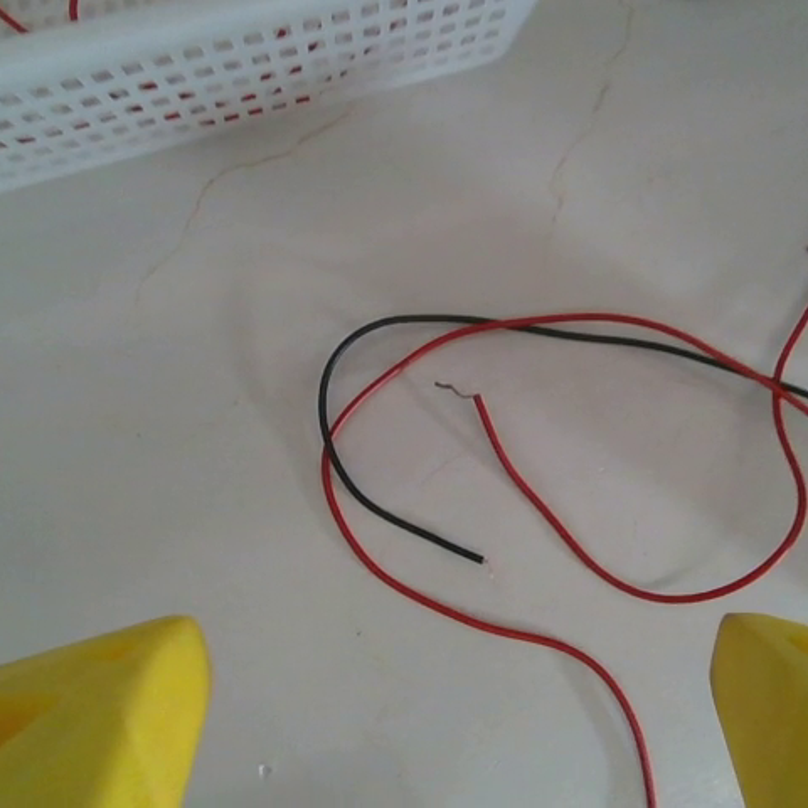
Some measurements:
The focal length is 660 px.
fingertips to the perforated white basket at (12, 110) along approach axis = 17 cm
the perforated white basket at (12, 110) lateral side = left
